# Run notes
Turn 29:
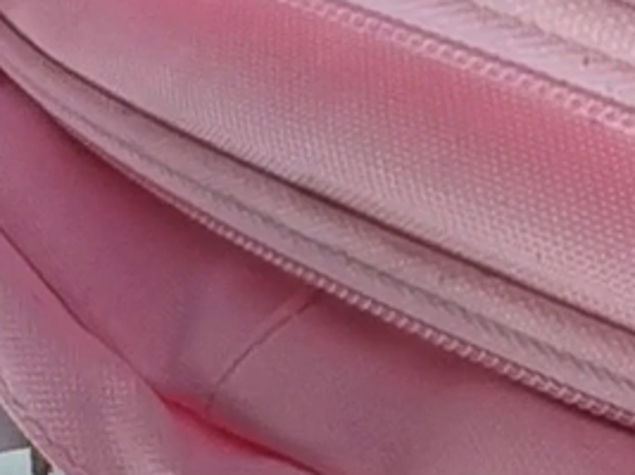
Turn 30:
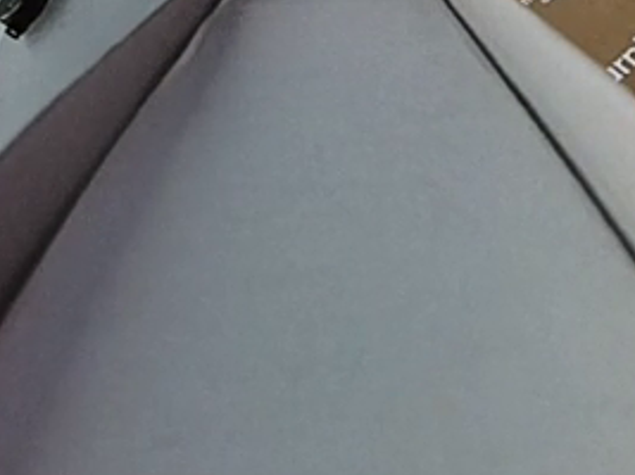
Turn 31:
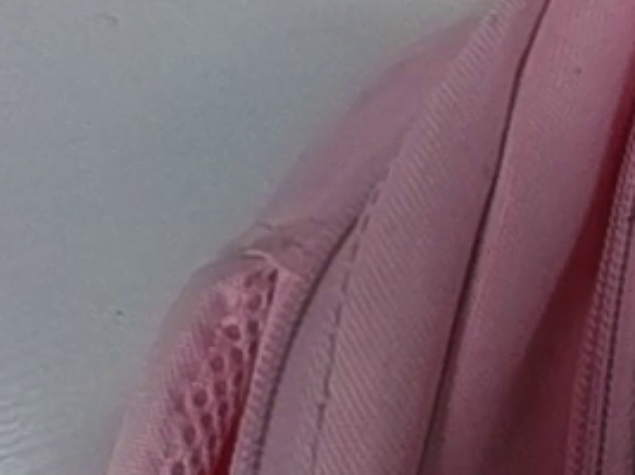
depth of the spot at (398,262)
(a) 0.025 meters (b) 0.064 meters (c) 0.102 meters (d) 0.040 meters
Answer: c
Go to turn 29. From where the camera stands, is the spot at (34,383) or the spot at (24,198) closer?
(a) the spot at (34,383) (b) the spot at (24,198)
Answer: a
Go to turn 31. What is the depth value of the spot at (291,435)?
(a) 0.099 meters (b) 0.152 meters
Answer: a
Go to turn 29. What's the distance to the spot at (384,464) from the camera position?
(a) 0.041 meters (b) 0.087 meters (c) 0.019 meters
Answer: b
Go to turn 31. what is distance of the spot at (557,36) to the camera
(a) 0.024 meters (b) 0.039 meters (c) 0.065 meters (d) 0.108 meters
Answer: d
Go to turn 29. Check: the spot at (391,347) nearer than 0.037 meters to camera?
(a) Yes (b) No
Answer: b
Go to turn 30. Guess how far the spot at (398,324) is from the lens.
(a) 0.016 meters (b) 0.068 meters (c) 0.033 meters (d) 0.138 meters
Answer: b
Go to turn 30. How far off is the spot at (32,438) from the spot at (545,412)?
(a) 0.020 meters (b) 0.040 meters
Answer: b
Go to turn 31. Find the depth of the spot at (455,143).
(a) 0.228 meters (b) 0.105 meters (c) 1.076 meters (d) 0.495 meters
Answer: b
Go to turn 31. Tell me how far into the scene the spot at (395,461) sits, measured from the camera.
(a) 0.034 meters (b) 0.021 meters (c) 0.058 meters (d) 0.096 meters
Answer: d
